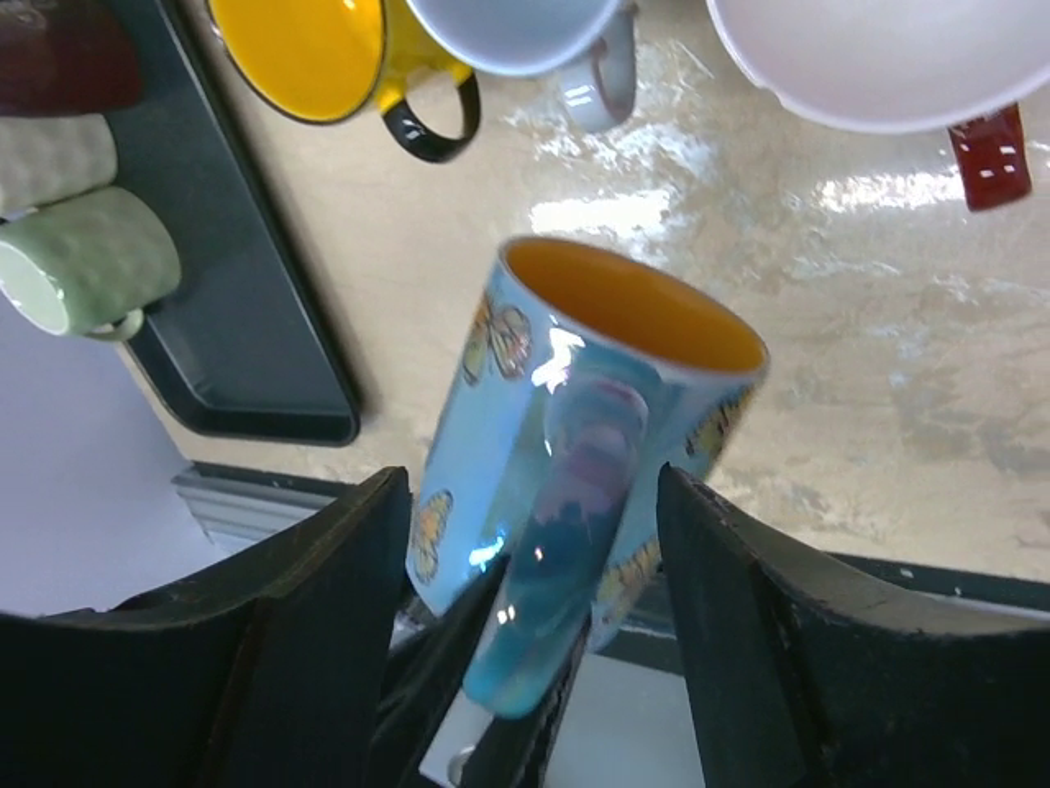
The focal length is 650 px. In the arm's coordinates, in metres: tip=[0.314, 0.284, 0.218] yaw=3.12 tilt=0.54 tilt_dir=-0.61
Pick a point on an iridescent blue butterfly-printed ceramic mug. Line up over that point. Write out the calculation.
Iridescent blue butterfly-printed ceramic mug: at (602, 373)
Where the gripper would land: (541, 469)
Gap right in the picture ≈ 0.009 m
Gap up in the picture ≈ 0.021 m
Picture right, in the arm's axes = (cos(yaw), sin(yaw)) = (cos(3.12), sin(3.12)) = (-1.000, 0.022)
Picture up, in the arm's axes = (-sin(yaw), cos(yaw)) = (-0.022, -1.000)
Move = gap right × picture right + gap up × picture up = 0.009 × (-1.000, 0.022) + 0.021 × (-0.022, -1.000) = (-0.009, -0.021) m
Goal = tip + move = (0.314, 0.284) + (-0.009, -0.021) = (0.305, 0.263) m
Length of the move = √((-0.009)² + (-0.021)²) = 0.023 m
Already lined up (within 0.02 m)? 0.023 ≥ 0.02, so no
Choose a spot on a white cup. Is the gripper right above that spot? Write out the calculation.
White cup: at (581, 40)
Where the gripper would land: (541, 469)
Gap right in the picture ≈ -0.035 m, ignoring height (the point only appears right of the landing spot because of the viewpoint)
Gap up in the picture ≈ 0.082 m
Picture right, in the arm's axes = (cos(yaw), sin(yaw)) = (cos(3.12), sin(3.12)) = (-1.000, 0.022)
Picture up, in the arm's axes = (-sin(yaw), cos(yaw)) = (-0.022, -1.000)
Move = gap right × picture right + gap up × picture up = -0.035 × (-1.000, 0.022) + 0.082 × (-0.022, -1.000) = (0.033, -0.083) m
Goal = tip + move = (0.314, 0.284) + (0.033, -0.083) = (0.347, 0.201) m
Length of the move = √(0.033² + (-0.083)²) = 0.089 m
Lined up (within 0.02 m)? 0.089 ≥ 0.02, so no
